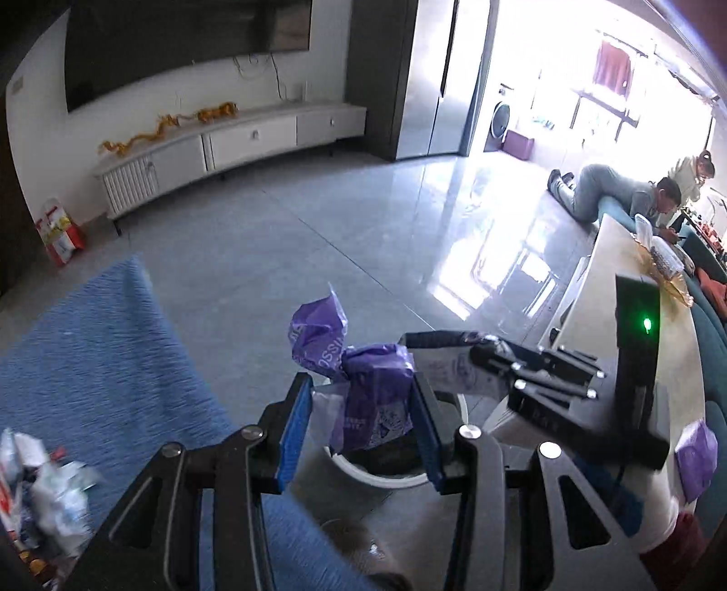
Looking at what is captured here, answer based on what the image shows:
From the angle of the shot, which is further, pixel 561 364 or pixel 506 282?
pixel 506 282

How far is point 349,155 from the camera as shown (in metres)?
1.853

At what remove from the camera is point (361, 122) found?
173.2cm

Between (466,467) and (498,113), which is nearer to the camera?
(466,467)

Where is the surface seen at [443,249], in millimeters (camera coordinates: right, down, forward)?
(366, -249, 1157)

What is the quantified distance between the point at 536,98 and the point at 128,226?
4.238 meters

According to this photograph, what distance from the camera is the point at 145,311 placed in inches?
9.65

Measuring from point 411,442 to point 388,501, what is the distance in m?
0.189

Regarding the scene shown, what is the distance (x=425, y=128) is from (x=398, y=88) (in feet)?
1.371

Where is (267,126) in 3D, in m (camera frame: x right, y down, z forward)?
(-0.539, -1.066, 1.329)

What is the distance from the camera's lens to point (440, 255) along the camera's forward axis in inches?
44.41

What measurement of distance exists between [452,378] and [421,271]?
0.867 m

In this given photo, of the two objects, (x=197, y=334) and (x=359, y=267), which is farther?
(x=359, y=267)

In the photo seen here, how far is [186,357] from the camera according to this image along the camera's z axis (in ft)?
0.734

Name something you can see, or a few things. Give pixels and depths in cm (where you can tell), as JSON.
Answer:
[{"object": "crumpled wrapper", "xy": [368, 391], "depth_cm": 12.9}, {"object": "cabinet", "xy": [236, 146], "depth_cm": 129.7}, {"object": "bin", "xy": [386, 478]}, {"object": "rug", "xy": [91, 364]}]

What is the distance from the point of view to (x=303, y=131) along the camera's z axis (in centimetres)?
150.7

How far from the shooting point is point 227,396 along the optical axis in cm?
65.1

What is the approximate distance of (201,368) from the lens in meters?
0.693
